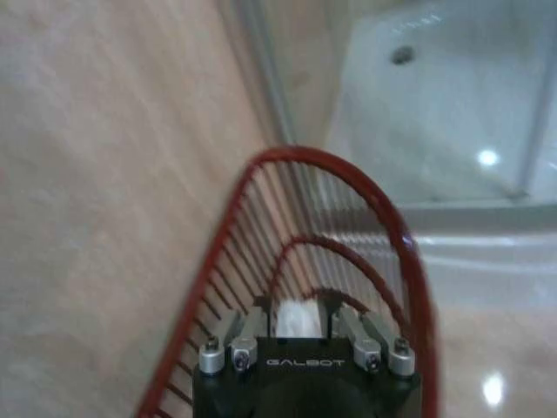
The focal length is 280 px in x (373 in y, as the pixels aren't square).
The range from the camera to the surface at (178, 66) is 295 mm.
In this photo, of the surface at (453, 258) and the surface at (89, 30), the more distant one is the surface at (453, 258).
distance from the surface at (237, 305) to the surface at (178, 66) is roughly 223 mm
